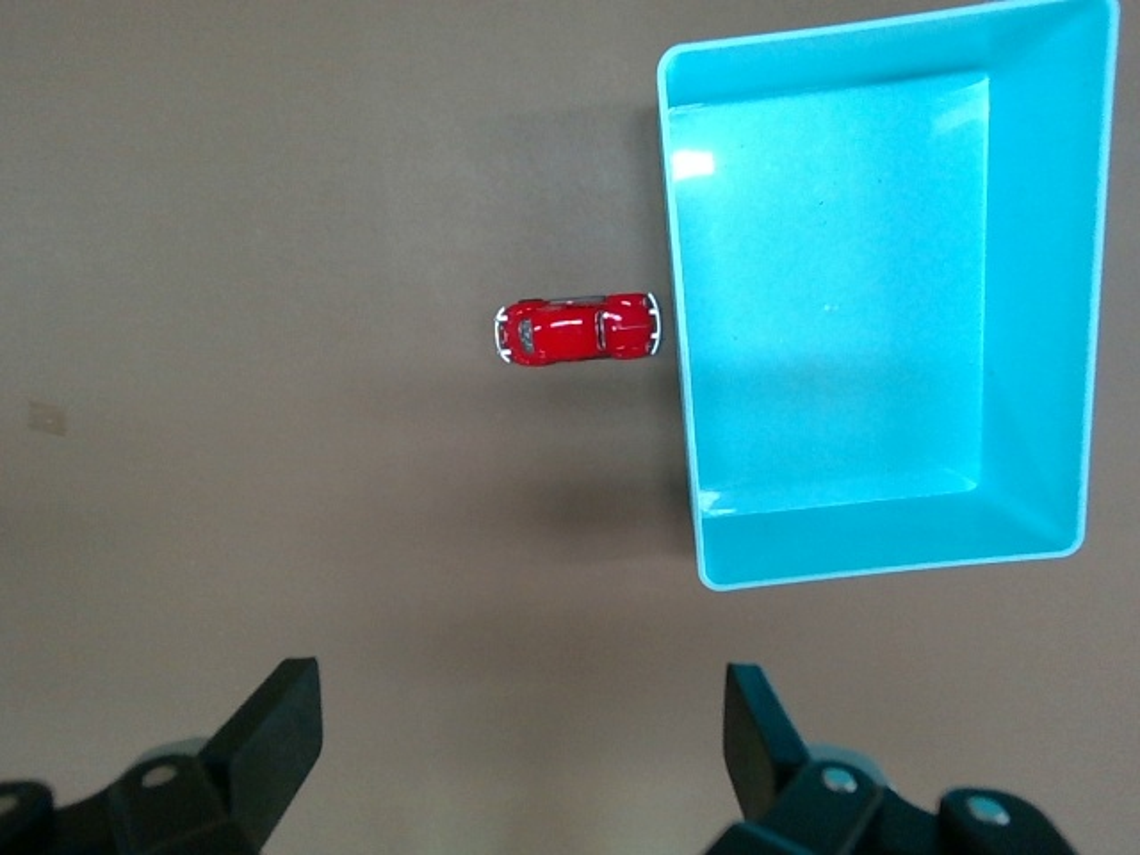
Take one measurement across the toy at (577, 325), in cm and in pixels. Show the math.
Physical size ≈ 4.1 cm
Edge pixels: (576, 300), (580, 360)
Size in pixels = √((580 - 576)² + (360 - 300)²) = 60 px
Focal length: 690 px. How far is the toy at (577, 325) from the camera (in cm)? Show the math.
Distance from the camera = focal length · physical size / size in pixels = 690 · 4.1 / 60 = 47.1 cm
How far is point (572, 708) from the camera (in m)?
0.572
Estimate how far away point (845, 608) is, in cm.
54.6
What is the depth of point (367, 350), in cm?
50.7
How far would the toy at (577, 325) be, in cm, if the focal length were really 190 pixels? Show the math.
Distance from the camera = focal length · physical size / size in pixels = 190 · 4.1 / 60 = 13.0 cm
